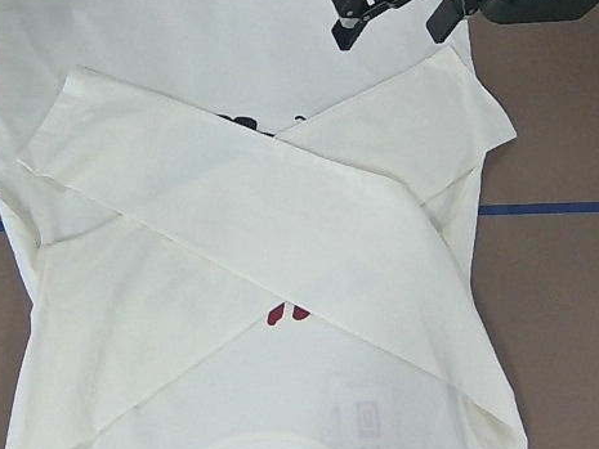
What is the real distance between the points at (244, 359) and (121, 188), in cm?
19.6
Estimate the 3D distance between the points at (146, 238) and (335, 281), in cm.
17.7
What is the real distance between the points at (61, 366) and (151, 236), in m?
0.135
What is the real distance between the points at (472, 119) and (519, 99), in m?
0.058
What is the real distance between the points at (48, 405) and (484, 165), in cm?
45.3
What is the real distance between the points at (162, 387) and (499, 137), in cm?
39.2
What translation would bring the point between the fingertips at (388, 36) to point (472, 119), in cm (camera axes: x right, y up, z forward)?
10.1, -6.9, 17.5
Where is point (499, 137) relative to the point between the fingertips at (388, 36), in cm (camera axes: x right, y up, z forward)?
12.5, -8.6, 16.5
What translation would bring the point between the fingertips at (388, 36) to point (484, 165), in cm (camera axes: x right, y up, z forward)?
11.1, -11.3, 16.1
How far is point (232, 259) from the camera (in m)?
0.811
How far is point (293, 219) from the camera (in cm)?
83.1
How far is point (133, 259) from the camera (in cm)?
80.3
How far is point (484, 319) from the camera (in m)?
0.799
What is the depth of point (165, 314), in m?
0.789
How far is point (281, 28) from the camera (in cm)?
91.6
